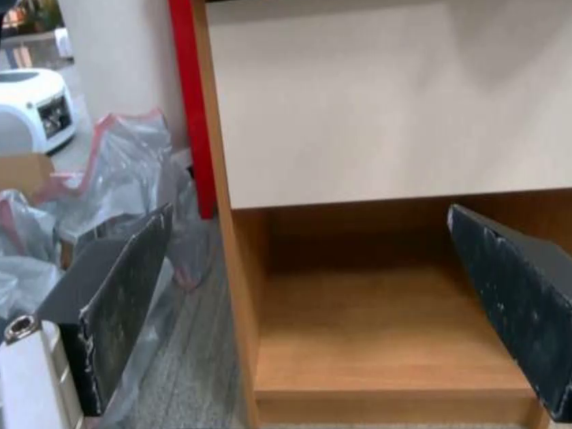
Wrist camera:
How far away does pixel (20, 103) sit from the point where this was shot? [inches] A rough figure will do. 46
How far away does pixel (459, 337) sit from the point where this was shot? [inches] A rough figure will do. 19
How far away does pixel (122, 24) sit from the point where this was shot? [inches] A rough figure will do. 31
How far away does pixel (215, 371) sit from the point where this was shot? [inches] A rough figure will do. 22
How far away does pixel (400, 400) sit from the point where this was shot? [inches] A rough figure will do. 17
How far away does pixel (274, 241) sit from the point where this was shot? [inches] A rough figure will do. 26
Find the depth of pixel (171, 417). [inches] A rough figure will do. 20
